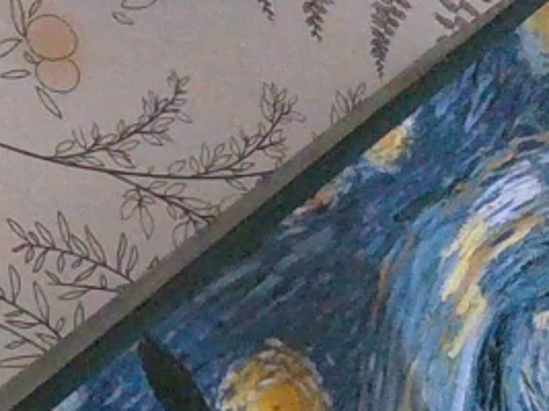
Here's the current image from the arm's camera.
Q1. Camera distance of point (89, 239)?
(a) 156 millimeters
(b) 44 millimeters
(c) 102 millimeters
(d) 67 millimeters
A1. a

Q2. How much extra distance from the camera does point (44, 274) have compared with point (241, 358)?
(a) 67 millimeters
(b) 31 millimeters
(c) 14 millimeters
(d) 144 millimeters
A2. a

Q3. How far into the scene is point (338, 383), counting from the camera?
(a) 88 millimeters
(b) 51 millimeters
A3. a

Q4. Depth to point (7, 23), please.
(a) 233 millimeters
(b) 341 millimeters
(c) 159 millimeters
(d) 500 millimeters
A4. c

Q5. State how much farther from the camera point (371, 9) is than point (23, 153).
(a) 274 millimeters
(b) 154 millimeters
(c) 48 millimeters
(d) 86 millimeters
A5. c

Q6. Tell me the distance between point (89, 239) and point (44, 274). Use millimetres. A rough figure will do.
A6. 12 millimeters

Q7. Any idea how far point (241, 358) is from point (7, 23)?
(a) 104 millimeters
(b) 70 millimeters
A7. a

